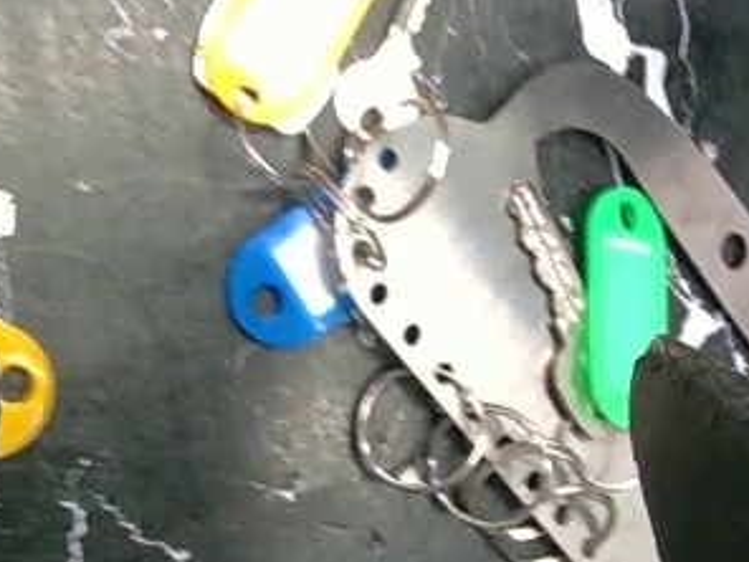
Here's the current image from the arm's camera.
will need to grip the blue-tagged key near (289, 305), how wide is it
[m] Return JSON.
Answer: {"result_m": 0.021}
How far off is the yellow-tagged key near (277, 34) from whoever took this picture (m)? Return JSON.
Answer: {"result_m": 0.193}
